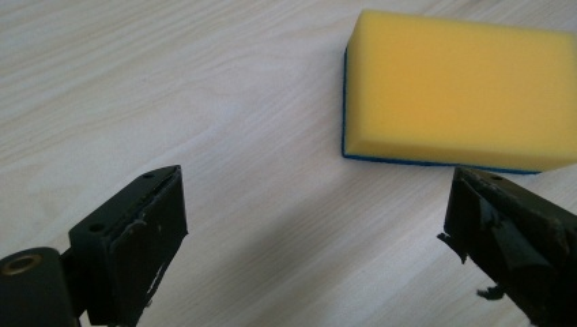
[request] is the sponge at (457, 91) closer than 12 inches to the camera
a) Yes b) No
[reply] a
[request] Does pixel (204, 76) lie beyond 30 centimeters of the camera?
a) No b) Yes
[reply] a
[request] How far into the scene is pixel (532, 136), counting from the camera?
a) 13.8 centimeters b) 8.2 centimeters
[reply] a
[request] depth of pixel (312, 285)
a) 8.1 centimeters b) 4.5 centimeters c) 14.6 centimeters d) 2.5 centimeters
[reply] c
